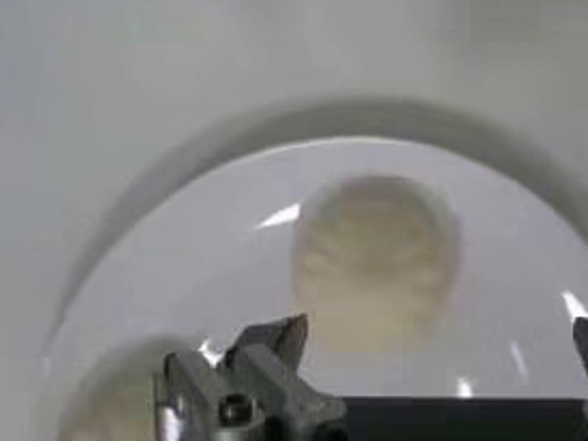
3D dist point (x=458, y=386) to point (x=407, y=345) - 3.6 cm
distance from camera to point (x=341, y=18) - 38.2 cm
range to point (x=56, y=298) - 39.5 cm
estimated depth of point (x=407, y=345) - 37.9 cm
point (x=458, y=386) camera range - 37.8 cm
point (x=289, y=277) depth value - 38.1 cm
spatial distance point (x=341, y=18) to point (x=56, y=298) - 21.0 cm
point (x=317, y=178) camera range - 36.5 cm
